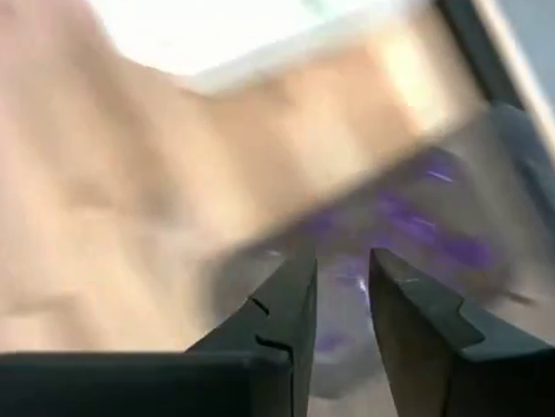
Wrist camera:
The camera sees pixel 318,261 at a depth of 27.8 cm.
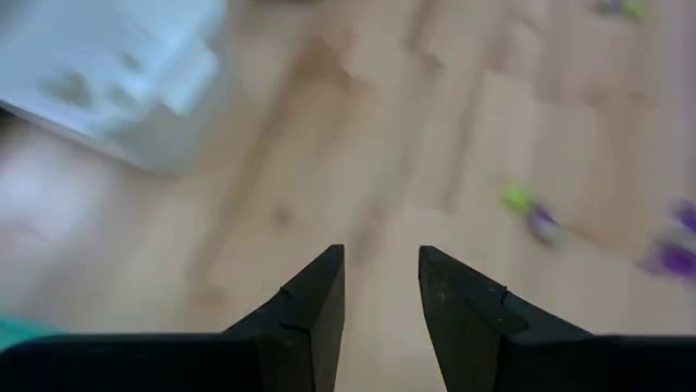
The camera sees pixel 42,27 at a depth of 31.5 cm.
